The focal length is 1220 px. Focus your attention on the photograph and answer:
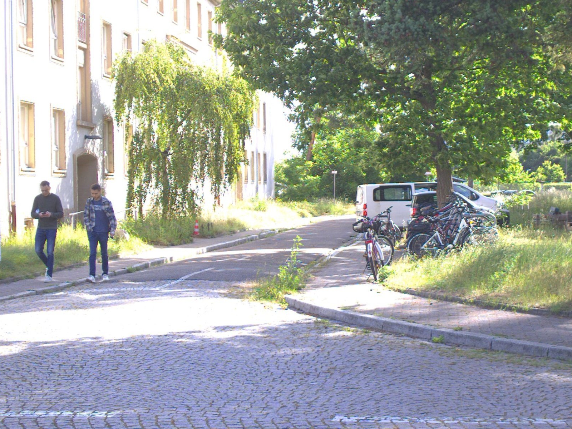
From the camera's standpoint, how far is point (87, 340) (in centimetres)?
1288

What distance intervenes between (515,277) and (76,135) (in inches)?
977

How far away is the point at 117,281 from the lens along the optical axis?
22.3 meters

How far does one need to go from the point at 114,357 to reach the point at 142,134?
36.6 m

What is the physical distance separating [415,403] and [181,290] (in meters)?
11.3

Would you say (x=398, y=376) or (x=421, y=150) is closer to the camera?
(x=398, y=376)

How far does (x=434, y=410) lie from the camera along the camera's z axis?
8.47m

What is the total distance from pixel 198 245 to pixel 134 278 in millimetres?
13423

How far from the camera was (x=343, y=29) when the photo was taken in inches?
1253

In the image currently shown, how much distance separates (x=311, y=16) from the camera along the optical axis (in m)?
31.5

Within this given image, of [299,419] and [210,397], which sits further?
[210,397]

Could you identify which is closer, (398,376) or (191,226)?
(398,376)

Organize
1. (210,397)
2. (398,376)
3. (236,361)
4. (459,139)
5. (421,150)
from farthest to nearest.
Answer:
(459,139), (421,150), (236,361), (398,376), (210,397)

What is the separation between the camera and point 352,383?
9782 mm

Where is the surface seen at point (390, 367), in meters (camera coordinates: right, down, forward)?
(0.93, 1.34, 10.82)

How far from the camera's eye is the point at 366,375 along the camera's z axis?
10.3m

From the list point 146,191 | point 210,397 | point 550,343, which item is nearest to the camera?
point 210,397

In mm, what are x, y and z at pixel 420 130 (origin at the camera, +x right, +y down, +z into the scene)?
(3577, -2209, 32459)

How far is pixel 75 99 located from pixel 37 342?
2688cm

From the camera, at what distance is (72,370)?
10.6 metres

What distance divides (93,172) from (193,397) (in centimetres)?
3352

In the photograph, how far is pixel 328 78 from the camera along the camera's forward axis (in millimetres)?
30599

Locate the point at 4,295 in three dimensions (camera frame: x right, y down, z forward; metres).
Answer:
(-4.56, 1.30, 19.79)
